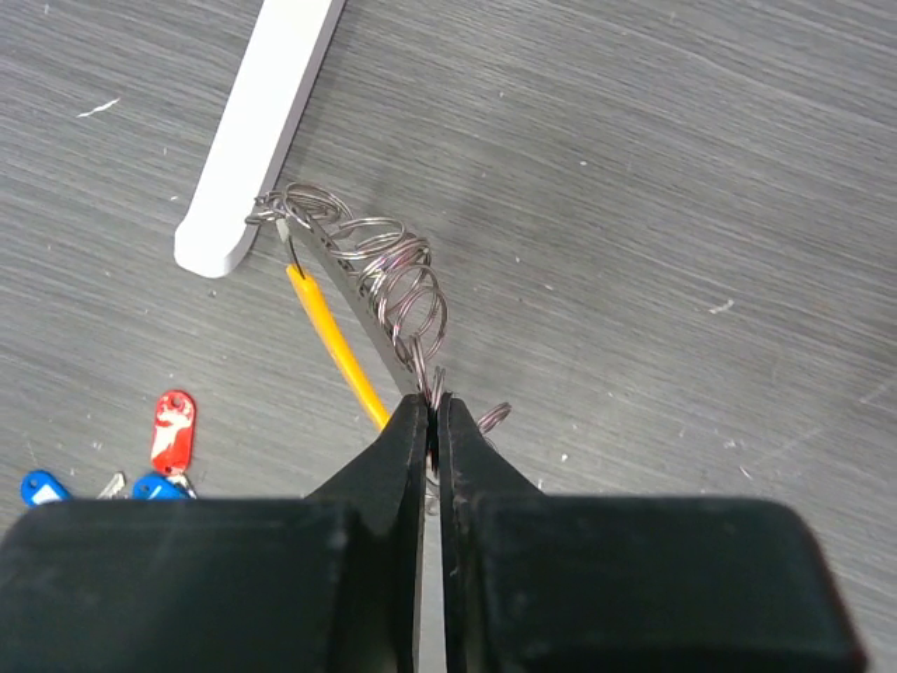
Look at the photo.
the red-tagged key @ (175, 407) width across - 2.2 centimeters.
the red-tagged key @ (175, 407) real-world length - 4.9 centimeters.
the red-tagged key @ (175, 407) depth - 30.3 centimeters.
